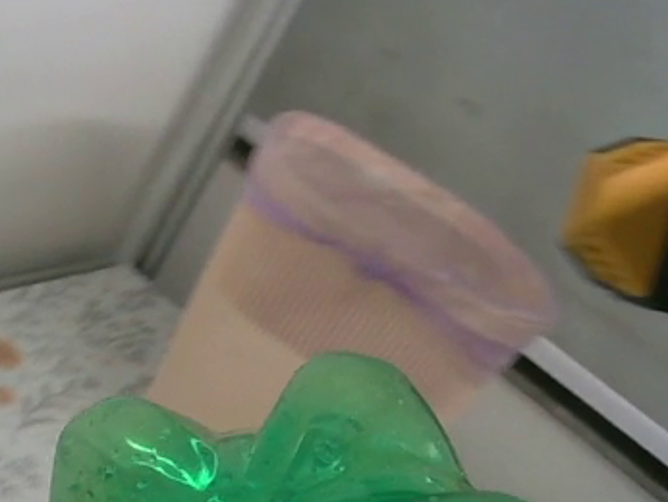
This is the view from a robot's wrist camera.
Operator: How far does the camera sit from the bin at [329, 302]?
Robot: Roughly 0.500 metres
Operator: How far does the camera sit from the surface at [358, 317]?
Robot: Roughly 0.501 metres
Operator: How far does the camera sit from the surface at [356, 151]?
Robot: Roughly 0.705 metres
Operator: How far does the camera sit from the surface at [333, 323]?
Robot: Roughly 0.507 metres
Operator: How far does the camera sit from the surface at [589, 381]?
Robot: Roughly 0.823 metres
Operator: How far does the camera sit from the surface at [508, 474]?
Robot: Roughly 0.890 metres
